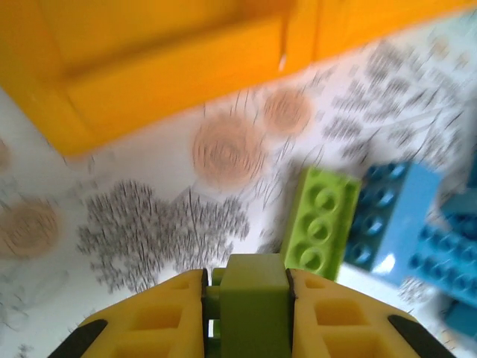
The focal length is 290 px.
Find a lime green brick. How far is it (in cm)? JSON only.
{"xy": [256, 297], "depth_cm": 7.5}
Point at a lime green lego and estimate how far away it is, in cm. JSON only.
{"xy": [314, 246], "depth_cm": 15.5}
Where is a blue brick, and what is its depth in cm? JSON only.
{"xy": [396, 197], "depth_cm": 14.5}
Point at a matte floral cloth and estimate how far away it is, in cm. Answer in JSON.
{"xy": [192, 190], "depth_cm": 15.5}
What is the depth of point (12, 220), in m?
0.138
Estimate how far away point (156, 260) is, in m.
0.149
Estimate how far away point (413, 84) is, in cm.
18.7
